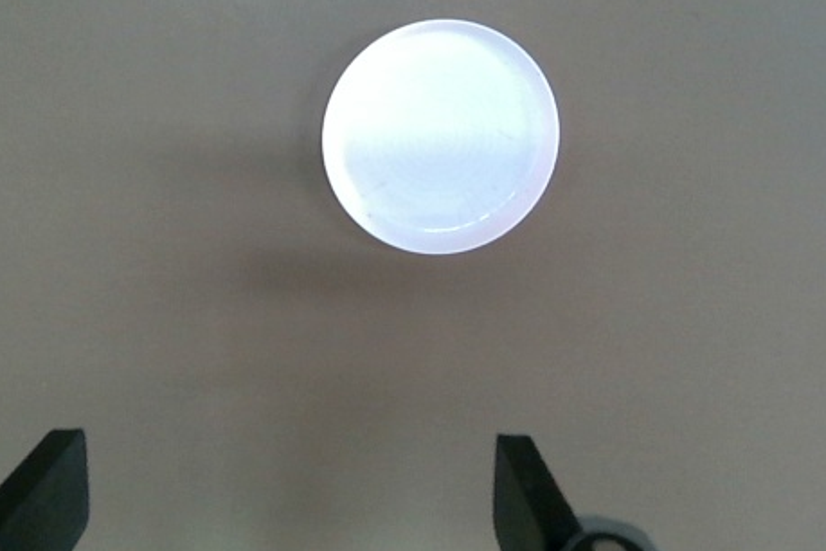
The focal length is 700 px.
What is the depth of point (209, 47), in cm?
54.2
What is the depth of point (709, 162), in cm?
56.7
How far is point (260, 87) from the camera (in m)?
0.55
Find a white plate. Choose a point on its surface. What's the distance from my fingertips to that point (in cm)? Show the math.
Where the fingertips would meet: at (296, 451), depth ≈ 16.4 cm
White plate: at (439, 126), depth ≈ 55.3 cm
Forward = object depth − fingertip depth = 55.3 − 16.4 = 38.9 cm
Right of the fingertips ≈ 8.8 cm
Down from the fingertips ≈ -11.6 cm
Total distance = √(forward² + right² + down²) = √(38.9² + 8.8² + (-11.6)²) = 41.5 cm
